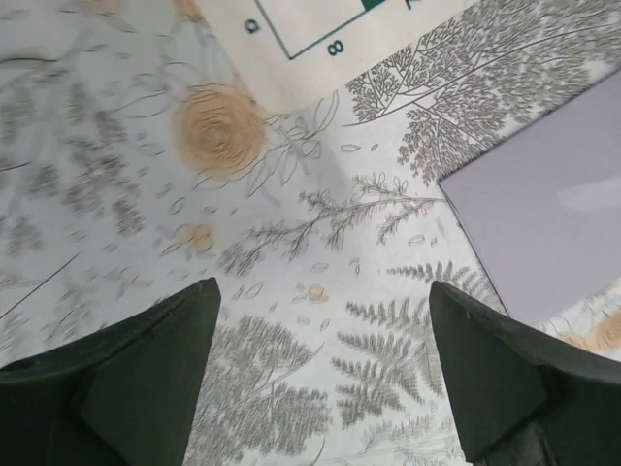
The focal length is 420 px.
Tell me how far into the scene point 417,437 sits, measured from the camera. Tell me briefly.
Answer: The distance from the camera to point 417,437 is 0.266 metres.
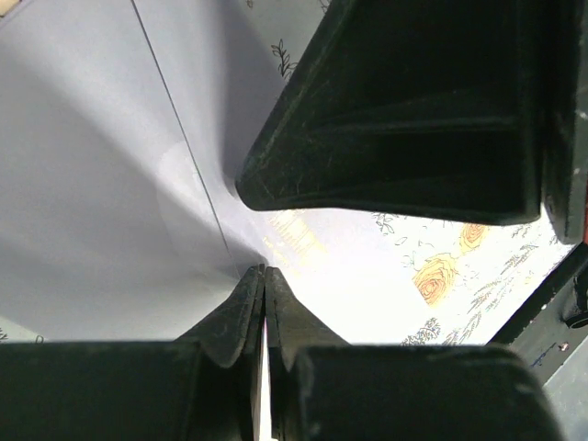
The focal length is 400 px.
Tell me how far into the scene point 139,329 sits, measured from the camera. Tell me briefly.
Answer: The distance from the camera to point 139,329 is 0.134 metres.
